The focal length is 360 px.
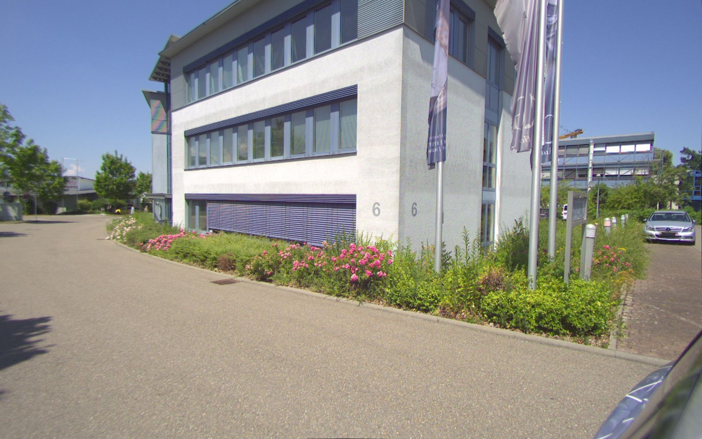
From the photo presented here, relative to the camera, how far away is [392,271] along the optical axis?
7.09 metres

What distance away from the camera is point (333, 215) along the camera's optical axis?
11994 millimetres

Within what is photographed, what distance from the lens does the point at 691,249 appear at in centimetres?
1281

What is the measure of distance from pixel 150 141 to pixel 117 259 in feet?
61.6

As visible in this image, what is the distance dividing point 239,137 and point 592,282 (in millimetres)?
15443

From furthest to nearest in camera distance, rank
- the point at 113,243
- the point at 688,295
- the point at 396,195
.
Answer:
the point at 113,243
the point at 396,195
the point at 688,295

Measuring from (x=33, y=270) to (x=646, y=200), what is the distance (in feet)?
153

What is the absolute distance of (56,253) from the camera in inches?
486

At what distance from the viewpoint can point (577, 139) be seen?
48.5 metres

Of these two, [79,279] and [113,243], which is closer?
[79,279]

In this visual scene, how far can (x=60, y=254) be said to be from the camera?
1207 centimetres

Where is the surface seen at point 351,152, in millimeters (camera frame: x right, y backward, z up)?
(154, -11177, 1857)

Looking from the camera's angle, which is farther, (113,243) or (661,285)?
(113,243)

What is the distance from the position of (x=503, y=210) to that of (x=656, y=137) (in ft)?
141

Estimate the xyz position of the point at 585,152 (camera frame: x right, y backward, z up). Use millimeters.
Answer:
(31778, -48302, 8055)

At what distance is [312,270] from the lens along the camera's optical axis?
722 centimetres

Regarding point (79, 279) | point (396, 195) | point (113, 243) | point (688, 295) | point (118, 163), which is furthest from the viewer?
point (118, 163)

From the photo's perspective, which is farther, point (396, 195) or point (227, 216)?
point (227, 216)

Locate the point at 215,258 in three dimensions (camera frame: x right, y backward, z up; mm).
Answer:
(-3395, -9388, -1061)

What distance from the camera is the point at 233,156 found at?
1622cm

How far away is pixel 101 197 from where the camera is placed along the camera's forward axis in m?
61.7

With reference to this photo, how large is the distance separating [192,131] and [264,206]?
7.14 m

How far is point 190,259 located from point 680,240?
2063 centimetres
